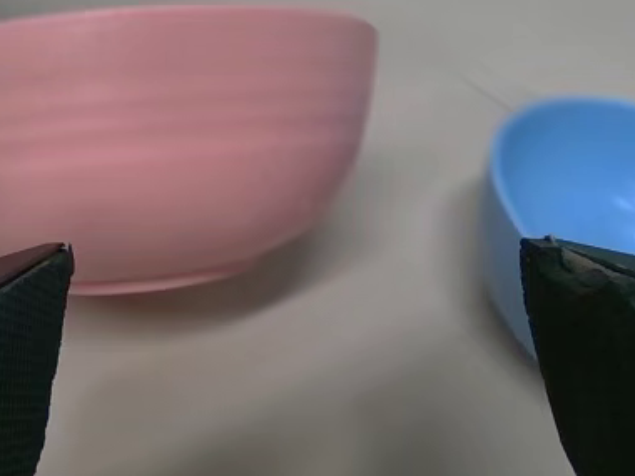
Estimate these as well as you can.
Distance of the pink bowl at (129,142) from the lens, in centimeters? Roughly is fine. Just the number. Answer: 13
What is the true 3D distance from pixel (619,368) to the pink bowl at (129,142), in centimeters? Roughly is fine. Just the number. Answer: 10
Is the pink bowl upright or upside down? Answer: The pink bowl is upright.
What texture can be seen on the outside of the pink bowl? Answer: Faint horizontal ridges
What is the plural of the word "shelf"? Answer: Shelves
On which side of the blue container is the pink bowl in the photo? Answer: The pink bowl is to the left of the blue container.
